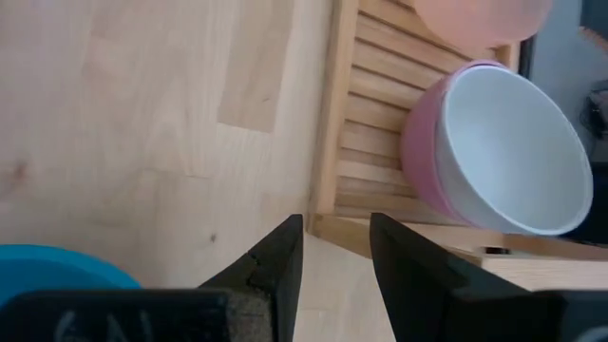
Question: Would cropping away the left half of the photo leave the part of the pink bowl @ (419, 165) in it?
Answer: yes

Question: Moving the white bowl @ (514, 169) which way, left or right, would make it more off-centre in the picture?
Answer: right

